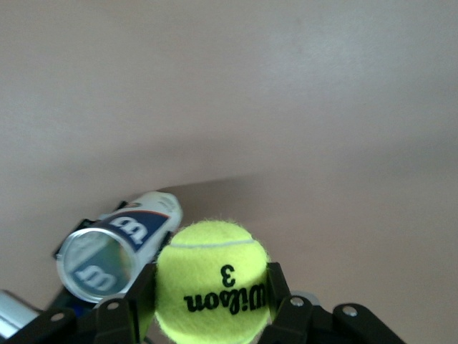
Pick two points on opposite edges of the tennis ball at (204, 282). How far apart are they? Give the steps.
True span ~ 5.5 cm
Edge pixels: (156, 282), (265, 282)
Span in the image = 265 - 156 = 109 px
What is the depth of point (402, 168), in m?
0.441
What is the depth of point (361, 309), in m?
0.104
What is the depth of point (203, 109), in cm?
42.7
